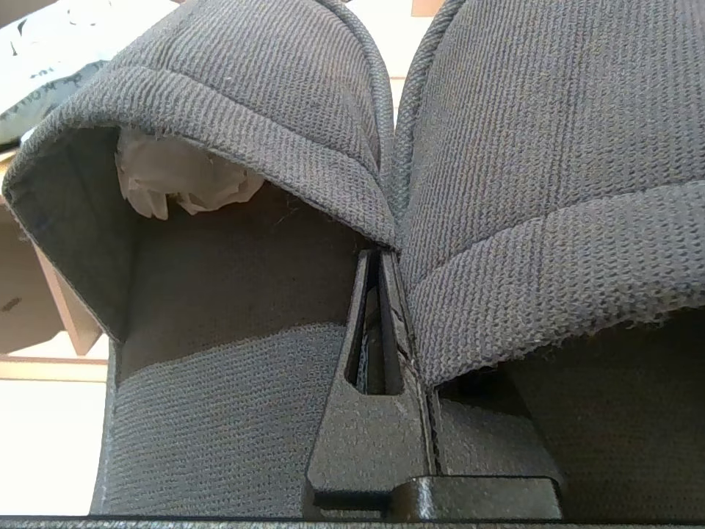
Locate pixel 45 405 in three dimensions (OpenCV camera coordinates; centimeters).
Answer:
(-59.4, 27.2, 93.0)

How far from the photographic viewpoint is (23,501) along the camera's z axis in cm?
77.8

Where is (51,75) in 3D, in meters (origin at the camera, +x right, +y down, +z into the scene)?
(-0.463, -0.291, 0.744)

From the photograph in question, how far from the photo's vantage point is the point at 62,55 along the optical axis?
2.445 feet

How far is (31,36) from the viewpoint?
77.4 cm

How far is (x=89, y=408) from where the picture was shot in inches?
36.50

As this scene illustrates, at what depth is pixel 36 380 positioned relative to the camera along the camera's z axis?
97.3cm

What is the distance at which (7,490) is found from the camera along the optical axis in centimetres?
79.1

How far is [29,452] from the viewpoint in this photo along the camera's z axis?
84.7cm

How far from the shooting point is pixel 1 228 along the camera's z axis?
4.101ft

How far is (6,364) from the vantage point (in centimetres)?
94.3

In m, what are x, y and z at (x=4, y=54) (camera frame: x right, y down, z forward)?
(-0.559, -0.337, 0.780)
